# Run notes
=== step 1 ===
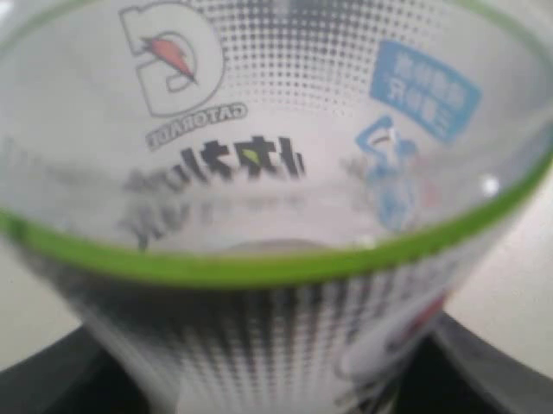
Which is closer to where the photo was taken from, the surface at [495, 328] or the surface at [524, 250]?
The surface at [495, 328].

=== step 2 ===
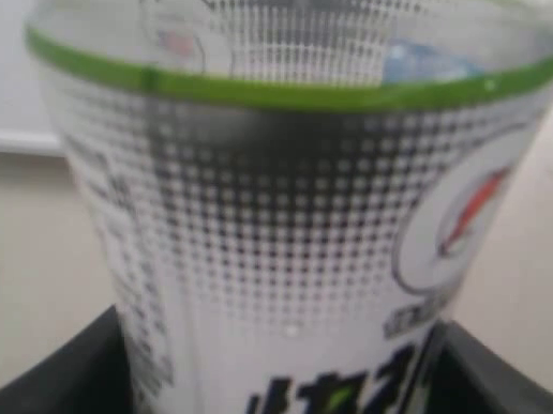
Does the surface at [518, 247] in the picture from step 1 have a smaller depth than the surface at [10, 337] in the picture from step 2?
No.

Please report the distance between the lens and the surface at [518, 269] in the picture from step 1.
22.6 centimeters.

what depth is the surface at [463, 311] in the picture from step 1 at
20.7 centimeters.

